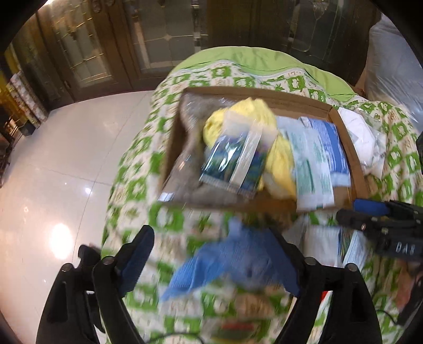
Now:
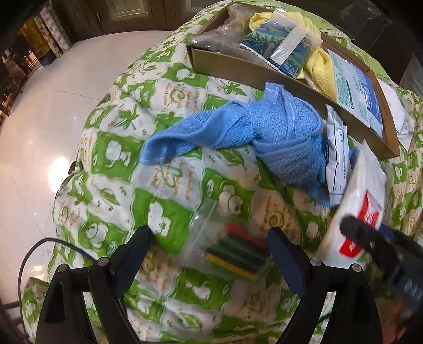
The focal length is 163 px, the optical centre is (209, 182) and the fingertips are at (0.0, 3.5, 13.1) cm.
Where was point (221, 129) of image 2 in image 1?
[204, 273]
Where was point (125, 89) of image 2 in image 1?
[121, 233]
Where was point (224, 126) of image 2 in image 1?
[205, 271]
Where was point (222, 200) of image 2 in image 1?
[216, 307]
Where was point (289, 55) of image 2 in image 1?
[247, 173]
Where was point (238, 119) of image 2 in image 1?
[213, 261]
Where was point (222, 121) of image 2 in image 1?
[203, 268]
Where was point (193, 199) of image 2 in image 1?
[198, 312]
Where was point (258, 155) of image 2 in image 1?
[233, 277]
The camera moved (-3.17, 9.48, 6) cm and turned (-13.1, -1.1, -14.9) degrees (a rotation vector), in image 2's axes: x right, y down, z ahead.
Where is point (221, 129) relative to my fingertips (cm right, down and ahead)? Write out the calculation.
Same point in image 1: (204, 273)
Lens distortion: too large to triangulate
Depth by eye ≈ 11.2 cm
Right of the camera ≈ 0.9 cm
Down from the camera ≈ -3.8 cm
Offset = (right, down, depth) - fingertips = (0.9, -3.8, 11.2) - (0.0, 3.5, 13.1) = (0.9, -7.3, -1.9) cm
Between the fingers? no
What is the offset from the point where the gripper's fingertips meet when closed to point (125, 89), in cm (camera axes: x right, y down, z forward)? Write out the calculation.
Same point in image 1: (121, 233)
Lens distortion: too large to triangulate
Depth by eye ≈ 13.8 cm
Right of the camera ≈ -9.0 cm
Down from the camera ≈ -10.0 cm
Offset = (right, down, depth) - fingertips = (-9.0, -10.0, 13.8) - (0.0, 3.5, 13.1) = (-9.0, -13.5, 0.7) cm
Between the fingers? no
